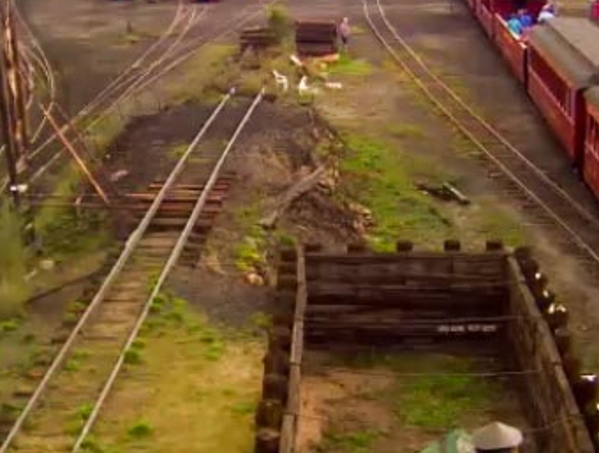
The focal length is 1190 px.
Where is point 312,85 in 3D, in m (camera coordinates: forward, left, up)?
(29.16, -0.32, 3.46)

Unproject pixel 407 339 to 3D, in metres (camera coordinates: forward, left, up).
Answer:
(14.47, -1.31, -1.37)

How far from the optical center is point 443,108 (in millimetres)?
27116

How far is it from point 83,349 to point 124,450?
8.50ft

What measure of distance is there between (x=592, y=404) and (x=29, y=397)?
5798 millimetres

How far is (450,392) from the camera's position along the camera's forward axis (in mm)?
13289

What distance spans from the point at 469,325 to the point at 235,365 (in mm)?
2961

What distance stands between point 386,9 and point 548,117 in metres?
20.0

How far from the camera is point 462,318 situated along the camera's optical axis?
1451cm

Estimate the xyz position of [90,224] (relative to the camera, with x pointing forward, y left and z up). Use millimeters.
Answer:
(18531, 3271, 28)

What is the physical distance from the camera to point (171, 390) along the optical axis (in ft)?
41.7

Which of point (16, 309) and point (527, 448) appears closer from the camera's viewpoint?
point (527, 448)

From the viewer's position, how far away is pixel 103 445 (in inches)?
448

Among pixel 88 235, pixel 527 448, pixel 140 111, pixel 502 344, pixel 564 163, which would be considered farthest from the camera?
pixel 140 111

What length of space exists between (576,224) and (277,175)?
16.7 ft

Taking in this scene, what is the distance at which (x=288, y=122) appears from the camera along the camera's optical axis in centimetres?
2420

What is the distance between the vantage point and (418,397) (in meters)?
13.2

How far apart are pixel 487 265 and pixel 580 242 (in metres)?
4.01

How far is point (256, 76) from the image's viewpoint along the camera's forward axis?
2927cm

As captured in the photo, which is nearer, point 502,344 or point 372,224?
point 502,344

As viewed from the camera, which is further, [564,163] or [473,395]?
[564,163]

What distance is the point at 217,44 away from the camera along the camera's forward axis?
35.9 meters

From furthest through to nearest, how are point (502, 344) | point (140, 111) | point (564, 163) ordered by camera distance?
point (140, 111)
point (564, 163)
point (502, 344)
